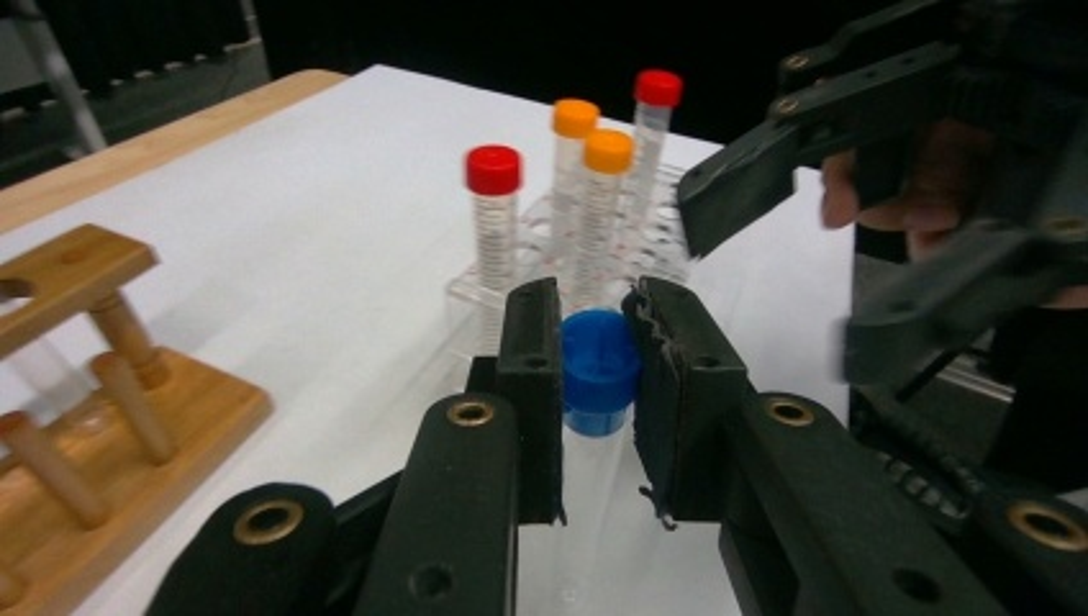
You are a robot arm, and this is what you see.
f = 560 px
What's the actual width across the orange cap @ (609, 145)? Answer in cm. Approximately 1.9 centimeters.
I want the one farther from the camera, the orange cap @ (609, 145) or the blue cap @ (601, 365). That's the orange cap.
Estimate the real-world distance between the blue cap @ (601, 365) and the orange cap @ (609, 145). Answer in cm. Roughly 15.8 centimeters.
